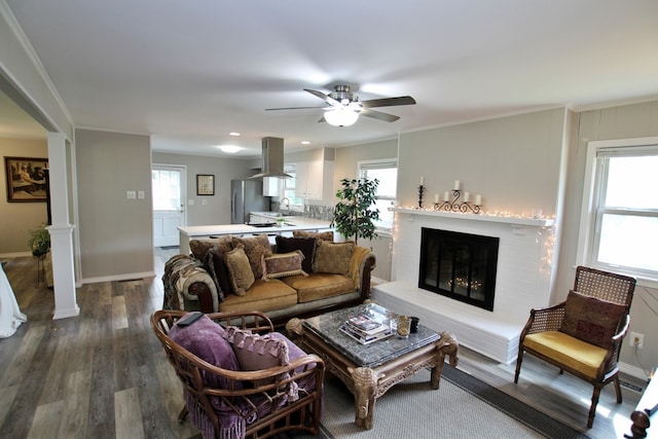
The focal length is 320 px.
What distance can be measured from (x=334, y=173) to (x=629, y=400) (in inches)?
188

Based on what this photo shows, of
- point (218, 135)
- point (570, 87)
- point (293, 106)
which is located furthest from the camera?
point (218, 135)

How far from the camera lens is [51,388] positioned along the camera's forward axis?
7.70 feet

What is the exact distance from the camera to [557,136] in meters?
2.96

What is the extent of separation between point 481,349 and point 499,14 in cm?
275

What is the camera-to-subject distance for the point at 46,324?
3.37m

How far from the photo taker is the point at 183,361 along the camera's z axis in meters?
1.67

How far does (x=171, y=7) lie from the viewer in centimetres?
152

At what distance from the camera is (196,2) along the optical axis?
1473 millimetres

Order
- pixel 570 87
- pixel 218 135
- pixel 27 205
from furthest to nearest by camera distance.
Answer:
1. pixel 27 205
2. pixel 218 135
3. pixel 570 87

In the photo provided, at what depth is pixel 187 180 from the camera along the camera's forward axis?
785 centimetres

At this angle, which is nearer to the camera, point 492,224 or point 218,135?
point 492,224

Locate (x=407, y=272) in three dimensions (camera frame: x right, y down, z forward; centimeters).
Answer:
(106, 72, 429)

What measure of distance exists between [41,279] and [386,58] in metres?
5.80

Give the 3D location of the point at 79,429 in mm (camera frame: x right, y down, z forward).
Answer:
(-1549, 1303, 1975)

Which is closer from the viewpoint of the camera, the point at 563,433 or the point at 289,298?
the point at 563,433

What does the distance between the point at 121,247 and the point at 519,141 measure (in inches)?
223

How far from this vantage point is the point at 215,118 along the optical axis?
383cm

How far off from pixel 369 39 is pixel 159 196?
7.32 m

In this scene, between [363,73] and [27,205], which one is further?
[27,205]

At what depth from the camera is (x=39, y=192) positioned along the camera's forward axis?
6.19 m

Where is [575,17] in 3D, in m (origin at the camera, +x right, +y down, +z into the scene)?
(1.16, -0.95, 1.50)

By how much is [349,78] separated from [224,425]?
2.33 meters
